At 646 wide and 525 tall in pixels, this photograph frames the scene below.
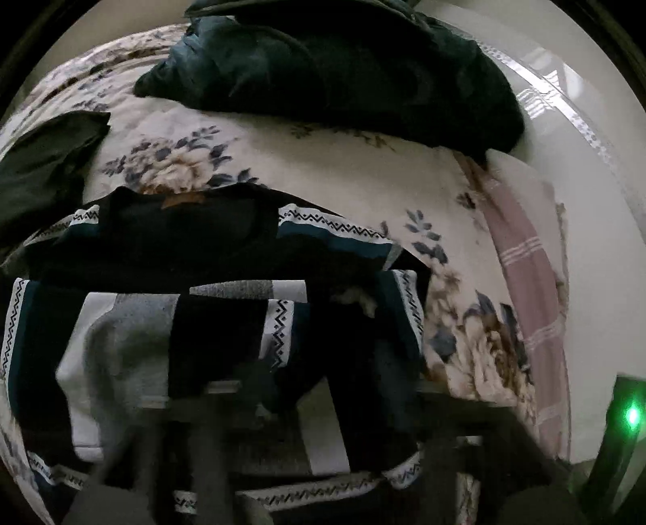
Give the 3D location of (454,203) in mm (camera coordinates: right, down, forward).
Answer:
(183, -92, 303)

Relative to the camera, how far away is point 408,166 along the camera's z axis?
317 millimetres

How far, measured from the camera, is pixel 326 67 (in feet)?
0.856

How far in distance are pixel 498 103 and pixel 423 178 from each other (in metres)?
0.378

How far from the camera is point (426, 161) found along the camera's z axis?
0.336 metres

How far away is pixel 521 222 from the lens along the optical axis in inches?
12.04

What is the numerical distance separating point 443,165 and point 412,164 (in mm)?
72

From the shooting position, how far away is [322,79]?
0.916 ft

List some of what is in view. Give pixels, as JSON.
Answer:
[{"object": "folded dark cloth", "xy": [45, 158]}, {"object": "dark sweater", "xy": [225, 322]}, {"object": "pink striped sheet", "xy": [525, 282]}, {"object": "floral bedspread", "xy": [323, 161]}]

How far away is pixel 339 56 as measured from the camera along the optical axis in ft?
0.805

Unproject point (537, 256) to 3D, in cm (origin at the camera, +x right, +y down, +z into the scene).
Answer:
(31.6, -1.9, 26.6)

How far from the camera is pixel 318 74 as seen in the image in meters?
0.270

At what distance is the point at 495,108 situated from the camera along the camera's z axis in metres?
0.384
